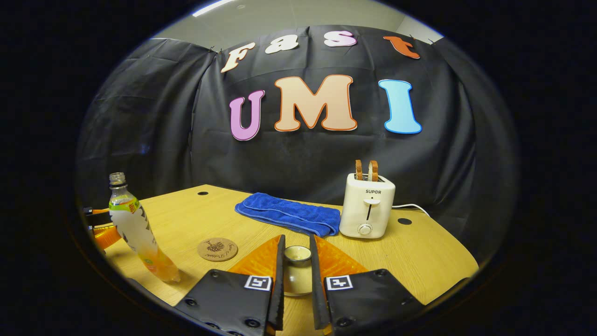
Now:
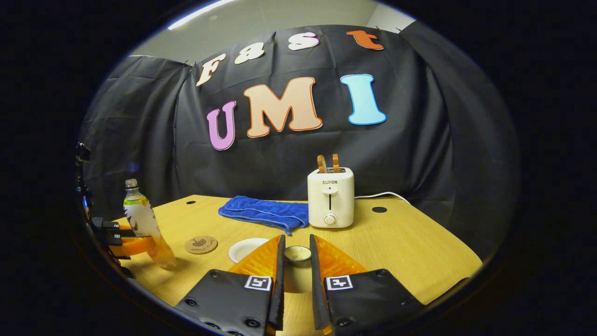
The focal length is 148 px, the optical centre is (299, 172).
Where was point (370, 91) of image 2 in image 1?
[407, 99]
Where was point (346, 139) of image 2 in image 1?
[380, 145]
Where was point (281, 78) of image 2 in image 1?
[316, 73]
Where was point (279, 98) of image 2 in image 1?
[313, 93]
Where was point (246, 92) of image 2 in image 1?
[278, 83]
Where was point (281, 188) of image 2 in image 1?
[305, 188]
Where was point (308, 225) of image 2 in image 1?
[338, 233]
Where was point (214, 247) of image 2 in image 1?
[234, 253]
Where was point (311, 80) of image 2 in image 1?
[349, 79]
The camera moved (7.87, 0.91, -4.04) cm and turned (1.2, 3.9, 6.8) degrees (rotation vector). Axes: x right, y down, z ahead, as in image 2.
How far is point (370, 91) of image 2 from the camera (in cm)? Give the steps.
Same point in image 1: (407, 99)
Lens distortion: too large to triangulate
Depth ≈ 53.1 cm
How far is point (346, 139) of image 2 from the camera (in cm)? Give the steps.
Same point in image 1: (380, 145)
Lens distortion: too large to triangulate
Depth ≈ 61.7 cm
